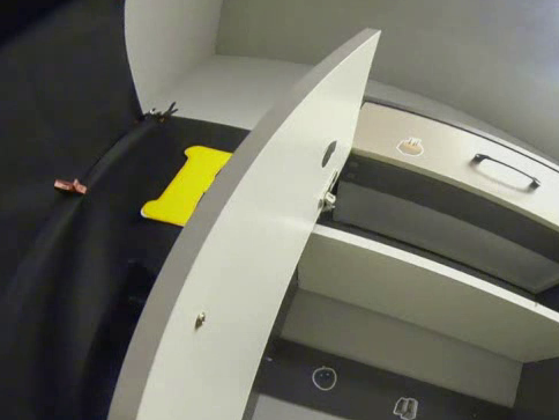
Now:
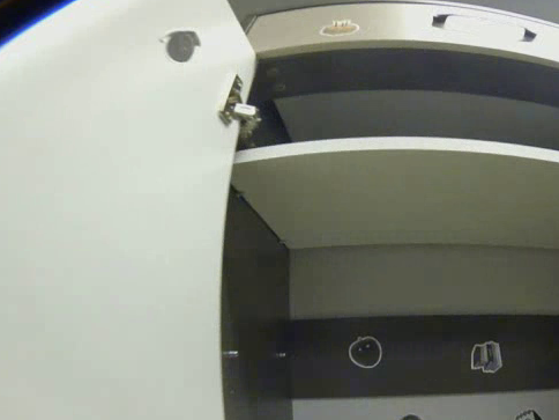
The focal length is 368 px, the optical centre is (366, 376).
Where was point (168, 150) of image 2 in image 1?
[297, 231]
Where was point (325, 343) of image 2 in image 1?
[299, 361]
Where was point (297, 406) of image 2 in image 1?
[261, 399]
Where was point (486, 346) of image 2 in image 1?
[408, 401]
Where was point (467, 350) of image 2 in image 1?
[394, 399]
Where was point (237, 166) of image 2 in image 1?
[310, 236]
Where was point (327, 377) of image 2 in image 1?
[291, 386]
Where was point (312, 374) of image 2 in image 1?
[281, 380]
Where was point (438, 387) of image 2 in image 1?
[366, 418]
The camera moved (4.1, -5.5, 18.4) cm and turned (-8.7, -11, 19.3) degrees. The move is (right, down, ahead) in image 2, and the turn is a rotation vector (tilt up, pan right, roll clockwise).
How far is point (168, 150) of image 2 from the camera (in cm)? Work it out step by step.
In image 1: (297, 231)
Lens distortion: too large to triangulate
Depth by eye ~ 14.2 cm
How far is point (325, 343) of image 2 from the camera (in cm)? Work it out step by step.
In image 1: (299, 361)
Lens distortion: small
Corrected for the turn = (299, 361) rotated by (8.7, 11, -19.3) degrees = (358, 317)
Shift in x = 358 - 325 = 33 px
Pixels from centre = 358 - 366 = -8 px
Depth = (focal length * move right - pixels from centre * move ahead) / shift = (368 * 4.1 - (-8) * 18.4) / 33 = (1508.8 - (-147.2)) / 33 = 1656 / 33 = 50.2 cm
